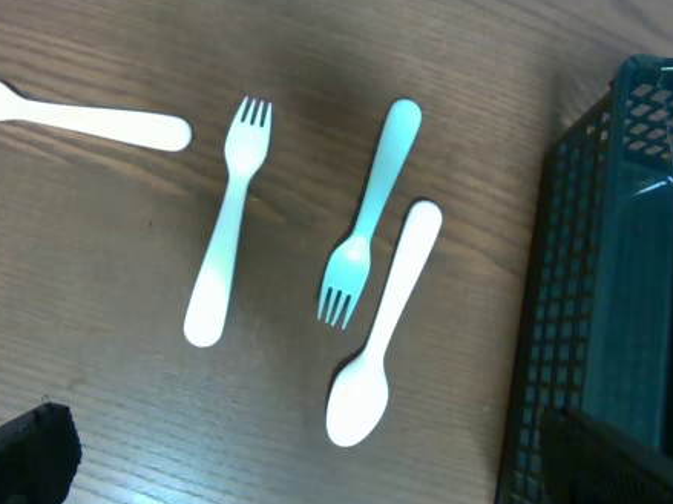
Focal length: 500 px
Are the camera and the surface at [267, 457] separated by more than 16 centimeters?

yep

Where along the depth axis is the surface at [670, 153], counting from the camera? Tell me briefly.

It's 35 centimeters away.

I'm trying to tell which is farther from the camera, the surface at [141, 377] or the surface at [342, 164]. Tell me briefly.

The surface at [342, 164] sits farther back.

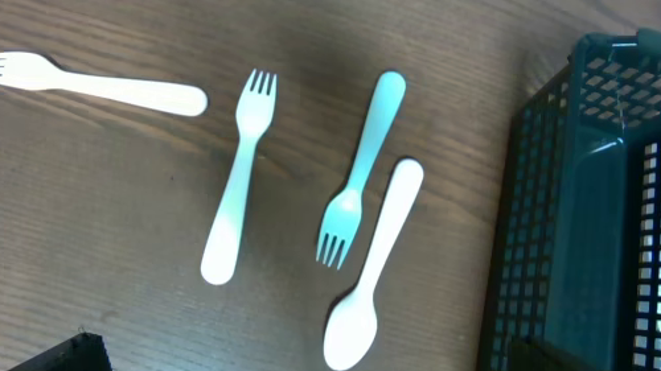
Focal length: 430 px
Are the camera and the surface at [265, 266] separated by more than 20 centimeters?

yep

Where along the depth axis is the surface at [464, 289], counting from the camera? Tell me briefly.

It's 32 centimeters away.

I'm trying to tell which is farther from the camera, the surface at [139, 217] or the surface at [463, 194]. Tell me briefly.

The surface at [463, 194] sits farther back.

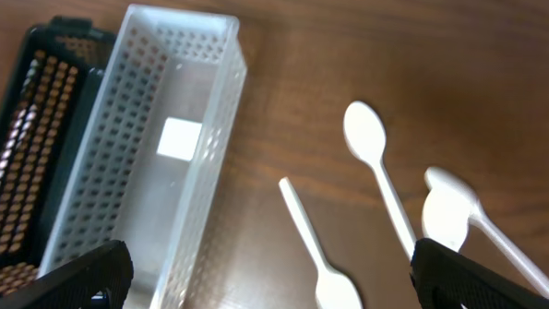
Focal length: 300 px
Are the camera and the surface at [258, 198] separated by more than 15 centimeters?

yep

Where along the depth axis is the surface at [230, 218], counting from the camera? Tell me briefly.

It's 34 centimeters away.

